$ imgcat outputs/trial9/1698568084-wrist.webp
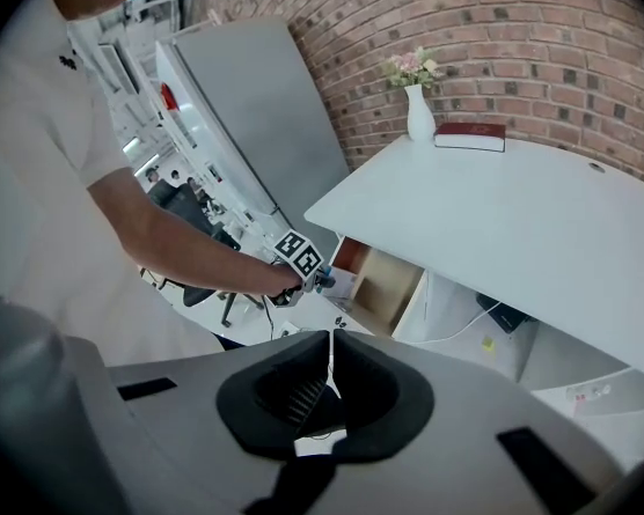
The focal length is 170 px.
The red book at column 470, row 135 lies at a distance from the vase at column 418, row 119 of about 210 mm.
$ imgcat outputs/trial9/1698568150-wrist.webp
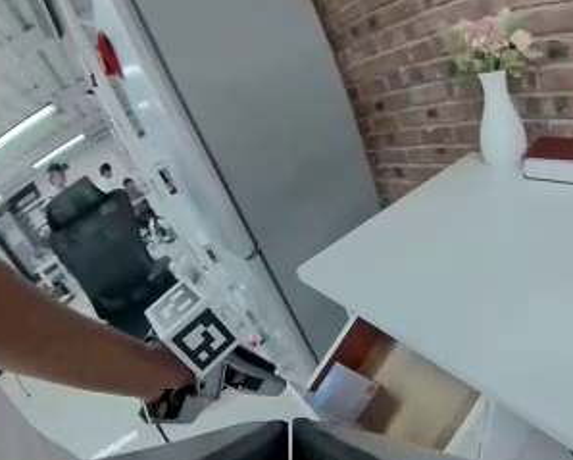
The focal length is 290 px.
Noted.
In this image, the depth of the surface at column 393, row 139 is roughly 1013 mm.
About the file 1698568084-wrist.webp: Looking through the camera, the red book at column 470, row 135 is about 357 mm away.
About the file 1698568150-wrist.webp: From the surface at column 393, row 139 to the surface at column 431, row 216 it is 573 mm.
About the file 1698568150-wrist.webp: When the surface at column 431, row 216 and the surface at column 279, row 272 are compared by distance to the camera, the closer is the surface at column 431, row 216.
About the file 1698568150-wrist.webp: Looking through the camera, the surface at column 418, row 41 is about 736 mm away.
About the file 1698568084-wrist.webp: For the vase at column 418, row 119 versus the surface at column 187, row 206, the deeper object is the surface at column 187, row 206.
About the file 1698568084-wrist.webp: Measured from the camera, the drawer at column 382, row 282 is 558 mm away.
